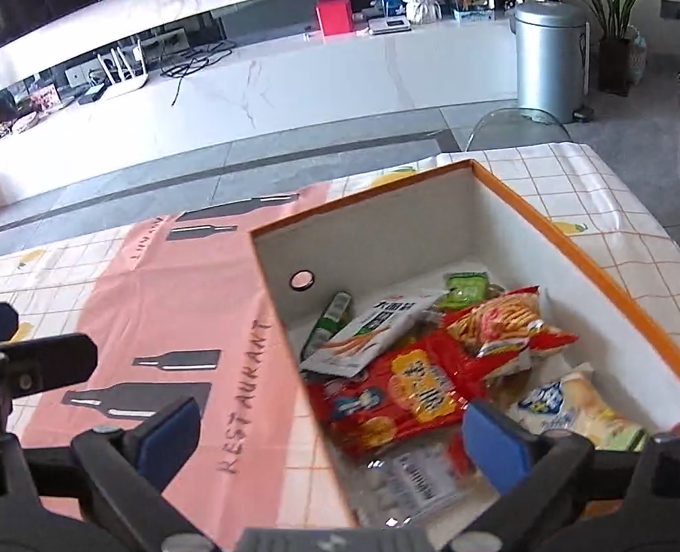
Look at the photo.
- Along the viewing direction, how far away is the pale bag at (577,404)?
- 294 millimeters
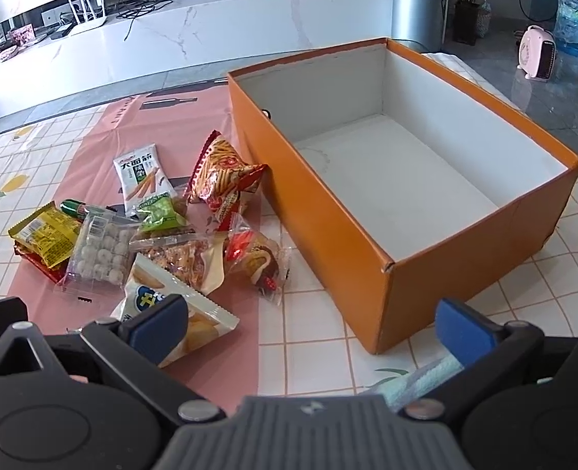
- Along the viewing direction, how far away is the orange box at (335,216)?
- 246 millimeters
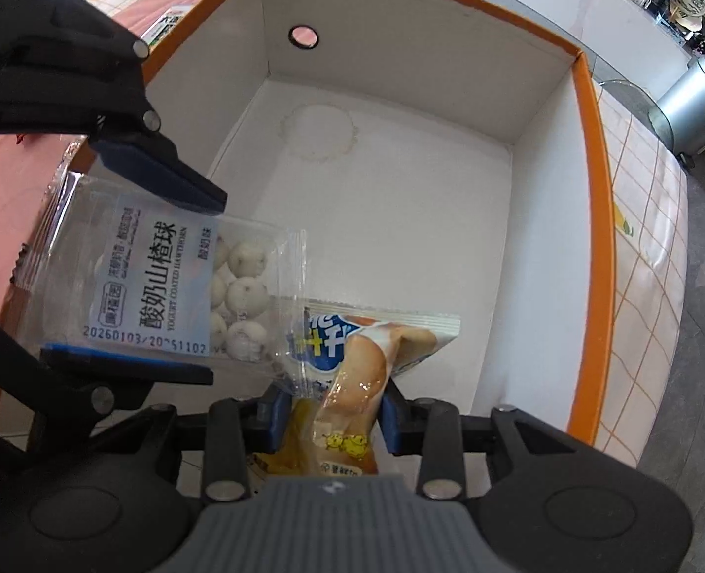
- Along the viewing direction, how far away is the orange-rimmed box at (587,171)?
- 150 millimeters
